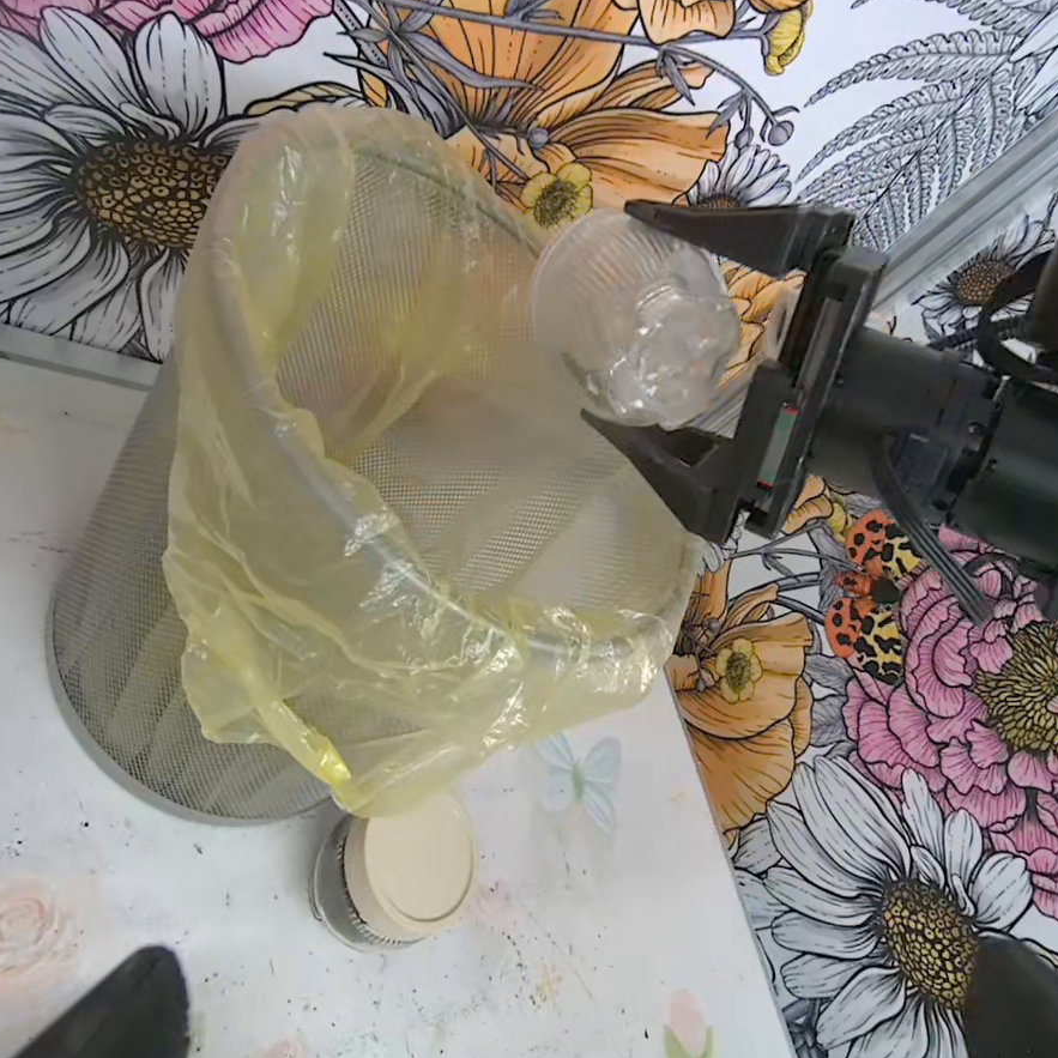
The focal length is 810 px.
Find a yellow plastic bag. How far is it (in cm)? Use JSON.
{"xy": [336, 539], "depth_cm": 25.3}
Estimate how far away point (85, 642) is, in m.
0.404
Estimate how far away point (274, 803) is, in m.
0.447
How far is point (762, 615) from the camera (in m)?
0.851
